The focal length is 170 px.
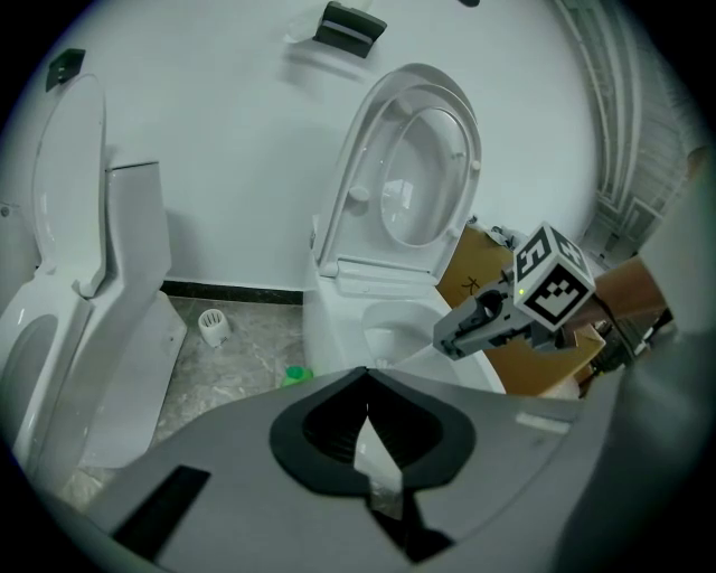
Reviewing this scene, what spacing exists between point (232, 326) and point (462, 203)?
945mm

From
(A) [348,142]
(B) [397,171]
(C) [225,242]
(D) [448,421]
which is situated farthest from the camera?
(C) [225,242]

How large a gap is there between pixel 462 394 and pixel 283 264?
0.715 metres

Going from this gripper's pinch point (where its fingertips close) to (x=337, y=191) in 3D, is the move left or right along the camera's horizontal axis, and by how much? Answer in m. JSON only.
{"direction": "left", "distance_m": 0.049}

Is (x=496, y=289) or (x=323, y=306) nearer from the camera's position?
(x=496, y=289)

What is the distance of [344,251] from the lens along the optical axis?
358mm

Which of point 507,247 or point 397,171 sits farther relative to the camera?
point 507,247

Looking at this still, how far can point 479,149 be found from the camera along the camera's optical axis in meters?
0.312

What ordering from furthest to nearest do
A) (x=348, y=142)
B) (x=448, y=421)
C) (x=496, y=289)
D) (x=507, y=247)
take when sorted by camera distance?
(x=507, y=247) > (x=348, y=142) > (x=496, y=289) > (x=448, y=421)

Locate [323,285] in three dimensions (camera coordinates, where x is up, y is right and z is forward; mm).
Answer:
(-2, -74, 342)

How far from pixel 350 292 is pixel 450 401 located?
0.291 metres

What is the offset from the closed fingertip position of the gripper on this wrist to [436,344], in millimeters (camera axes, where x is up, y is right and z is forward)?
(-44, 119, 145)

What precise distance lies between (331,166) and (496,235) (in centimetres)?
72.1

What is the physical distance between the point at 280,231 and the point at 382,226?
0.419 metres

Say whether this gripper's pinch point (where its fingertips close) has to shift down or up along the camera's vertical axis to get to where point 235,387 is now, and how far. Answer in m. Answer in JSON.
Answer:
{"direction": "down", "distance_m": 0.298}

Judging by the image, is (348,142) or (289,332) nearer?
(348,142)

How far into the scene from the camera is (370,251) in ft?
1.248

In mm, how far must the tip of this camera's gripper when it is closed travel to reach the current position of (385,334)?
390

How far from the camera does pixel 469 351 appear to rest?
216mm

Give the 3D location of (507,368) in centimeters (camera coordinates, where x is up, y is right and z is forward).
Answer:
(-34.2, 60.2, 51.5)

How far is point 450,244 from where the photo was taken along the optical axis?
46.2 cm

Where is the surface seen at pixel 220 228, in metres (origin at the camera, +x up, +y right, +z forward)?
(0.205, -0.505, 0.495)

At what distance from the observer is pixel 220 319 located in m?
0.548

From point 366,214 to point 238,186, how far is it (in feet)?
1.502

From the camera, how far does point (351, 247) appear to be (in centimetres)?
36.0

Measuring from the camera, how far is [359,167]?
0.880ft

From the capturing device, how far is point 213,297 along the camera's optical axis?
25.16 inches
